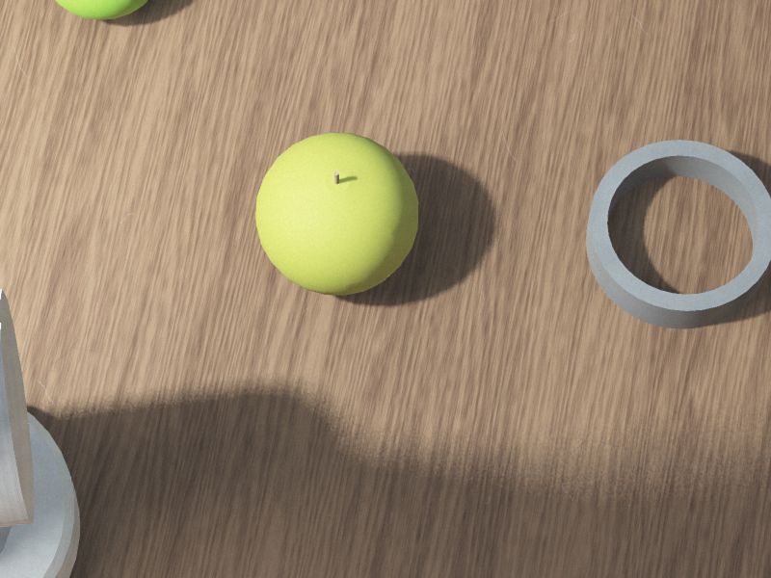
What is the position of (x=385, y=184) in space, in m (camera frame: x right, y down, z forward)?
(0.000, -0.051, 1.280)

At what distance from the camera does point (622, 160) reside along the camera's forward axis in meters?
1.33

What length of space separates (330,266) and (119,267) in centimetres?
12.2

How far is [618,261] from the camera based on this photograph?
1.31 meters

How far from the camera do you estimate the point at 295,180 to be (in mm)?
1278

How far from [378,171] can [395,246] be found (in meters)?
0.04

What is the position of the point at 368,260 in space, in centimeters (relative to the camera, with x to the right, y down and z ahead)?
(-0.8, -1.4, 127.9)

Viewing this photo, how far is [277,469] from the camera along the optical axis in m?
1.29

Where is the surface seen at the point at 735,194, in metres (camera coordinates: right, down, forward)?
(0.178, -0.048, 1.346)

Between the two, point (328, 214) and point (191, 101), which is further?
point (191, 101)

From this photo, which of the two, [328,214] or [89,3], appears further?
[89,3]

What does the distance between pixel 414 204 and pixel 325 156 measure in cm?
5.2

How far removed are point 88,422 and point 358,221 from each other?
0.17m

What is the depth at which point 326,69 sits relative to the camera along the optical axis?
54.34 inches

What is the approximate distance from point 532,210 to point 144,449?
0.764 ft

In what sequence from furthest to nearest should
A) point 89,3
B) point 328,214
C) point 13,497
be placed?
point 89,3 > point 328,214 > point 13,497

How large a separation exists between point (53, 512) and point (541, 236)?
0.29m

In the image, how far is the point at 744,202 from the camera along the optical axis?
4.401ft

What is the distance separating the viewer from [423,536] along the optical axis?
50.50 inches

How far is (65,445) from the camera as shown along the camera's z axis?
1.30m

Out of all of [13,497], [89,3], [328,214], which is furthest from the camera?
[89,3]

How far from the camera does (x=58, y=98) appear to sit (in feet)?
4.50
